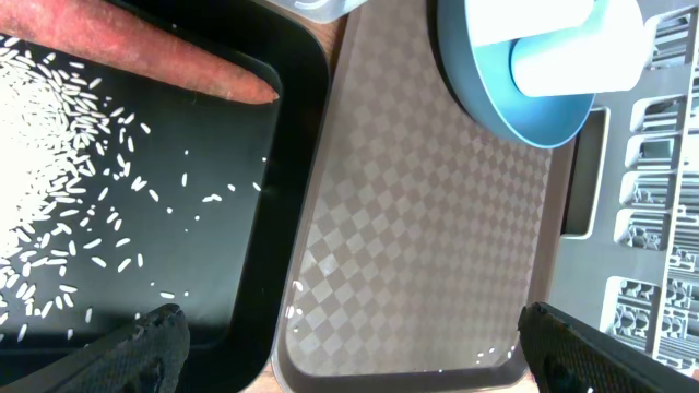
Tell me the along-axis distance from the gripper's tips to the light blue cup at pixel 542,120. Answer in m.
approximately 0.256 m
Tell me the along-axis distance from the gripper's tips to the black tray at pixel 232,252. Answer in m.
approximately 0.093 m
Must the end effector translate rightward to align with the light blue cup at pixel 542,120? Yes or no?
yes
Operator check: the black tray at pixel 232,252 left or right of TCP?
left
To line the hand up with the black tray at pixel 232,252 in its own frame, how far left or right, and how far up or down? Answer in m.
left 0.066 m and down 0.042 m
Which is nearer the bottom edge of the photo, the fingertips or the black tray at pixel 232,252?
the fingertips
